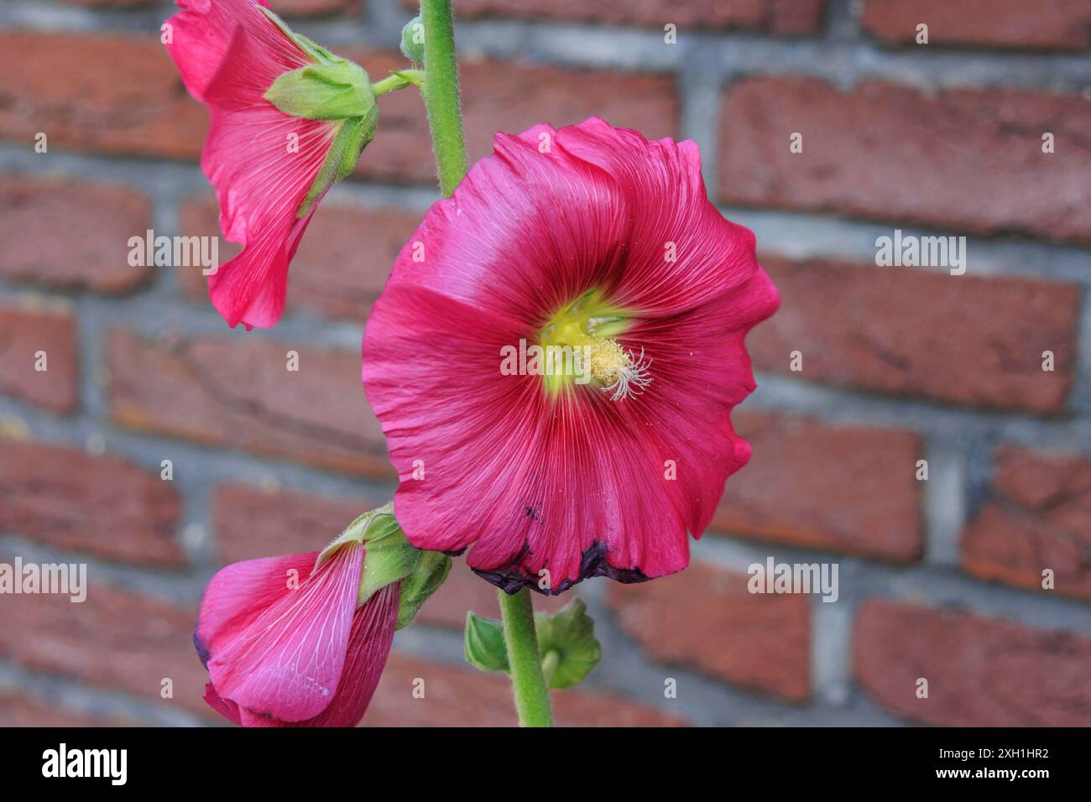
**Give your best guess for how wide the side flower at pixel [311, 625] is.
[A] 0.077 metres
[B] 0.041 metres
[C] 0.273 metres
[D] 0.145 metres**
B

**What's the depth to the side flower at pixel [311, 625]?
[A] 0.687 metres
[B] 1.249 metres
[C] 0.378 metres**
C

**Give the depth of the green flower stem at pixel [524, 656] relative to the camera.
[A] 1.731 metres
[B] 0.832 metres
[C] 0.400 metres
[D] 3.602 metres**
C

